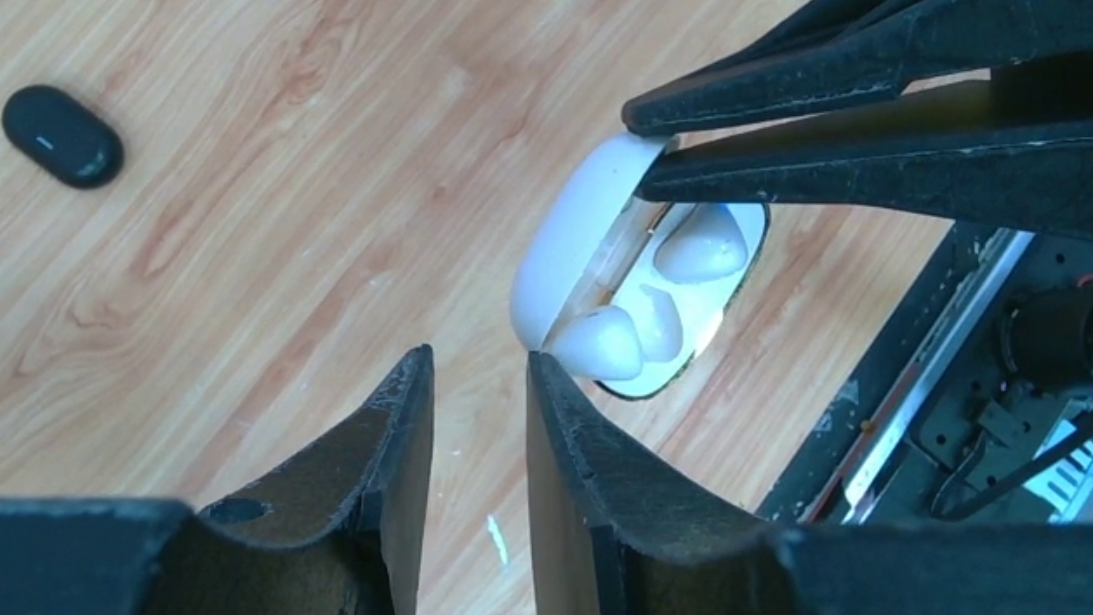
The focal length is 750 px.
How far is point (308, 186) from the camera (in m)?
0.426
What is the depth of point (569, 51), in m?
0.450
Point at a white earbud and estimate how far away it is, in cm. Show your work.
Location: (704, 252)
Edges: (678, 282), (734, 221)
Apparent size = √((734 - 678)² + (282 - 221)²) = 83 px
Physical size ≈ 1.6 cm
Depth = focal length × physical size / apparent size = 750 × 1.6 / 83 = 14.5 cm
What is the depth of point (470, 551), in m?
0.419
